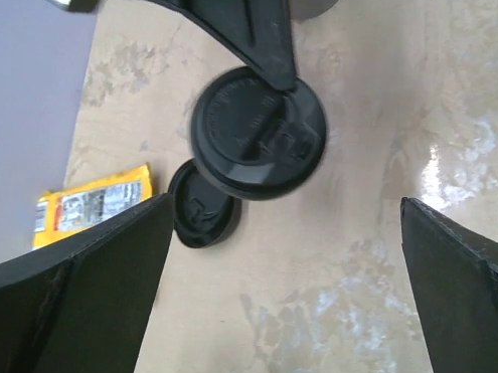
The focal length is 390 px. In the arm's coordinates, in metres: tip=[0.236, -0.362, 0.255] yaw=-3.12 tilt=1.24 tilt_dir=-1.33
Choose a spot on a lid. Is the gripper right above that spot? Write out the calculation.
Lid: pixel (207, 213)
Spot straight below the gripper: (435, 246)
Error right in the image: about -0.239 m
Error up in the image: about 0.042 m
Image right, in the arm's axes = (cos(yaw), sin(yaw)) = (cos(-3.12), sin(-3.12)) = (-1.000, -0.022)
Image up, in the arm's axes = (-sin(yaw), cos(yaw)) = (0.022, -1.000)
Move = error right * image right + error up * image up = -0.239 * (-1.000, -0.022) + 0.042 * (0.022, -1.000) = (0.240, -0.037) m
Goal = tip + move = (0.236, -0.362) + (0.240, -0.037) = (0.476, -0.399) m
Length of the move = sqrt(0.240^2 + (-0.037)^2) = 0.243 m
Lined up (within 0.02 m)? 0.243 >= 0.02, so no
